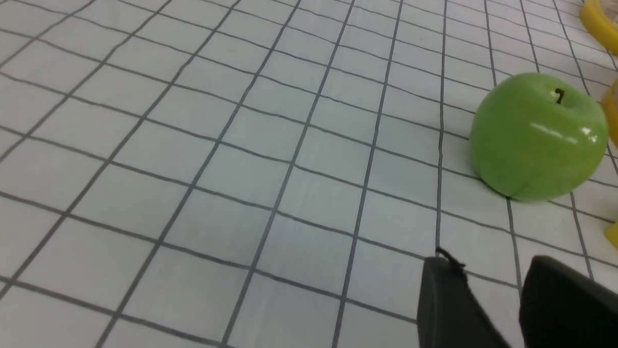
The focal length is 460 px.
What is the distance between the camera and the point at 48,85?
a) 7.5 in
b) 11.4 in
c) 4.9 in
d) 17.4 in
b

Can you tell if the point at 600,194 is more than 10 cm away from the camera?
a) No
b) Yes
b

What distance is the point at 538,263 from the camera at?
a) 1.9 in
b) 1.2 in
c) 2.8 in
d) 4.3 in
d

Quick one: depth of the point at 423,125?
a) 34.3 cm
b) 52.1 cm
a

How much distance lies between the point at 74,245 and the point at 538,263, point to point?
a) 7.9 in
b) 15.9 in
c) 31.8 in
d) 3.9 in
a

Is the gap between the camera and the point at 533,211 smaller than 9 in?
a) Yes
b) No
b

